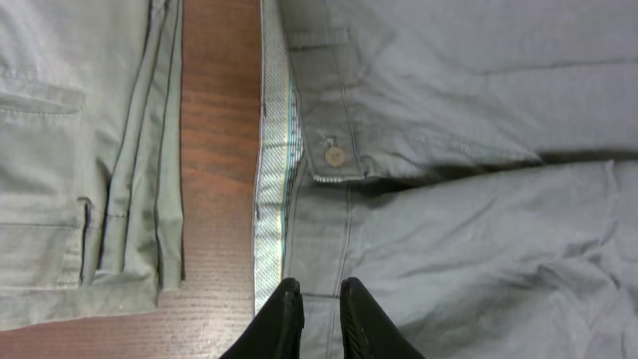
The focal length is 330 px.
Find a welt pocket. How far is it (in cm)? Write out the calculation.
Pixel: (30, 96)
Edge pixels: (40, 113), (42, 83)
Apparent size = √((42 − 40)² + (113 − 83)²) = 30 px
True size ≈ 1.8 cm
Distance = focal length × true size / apparent size = 330 × 1.8 / 30 = 19.8 cm
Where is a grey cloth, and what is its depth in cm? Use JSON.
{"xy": [92, 53], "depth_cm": 19.5}
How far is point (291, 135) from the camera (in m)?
0.234
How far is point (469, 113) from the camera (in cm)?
26.2
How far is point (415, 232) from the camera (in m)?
0.241
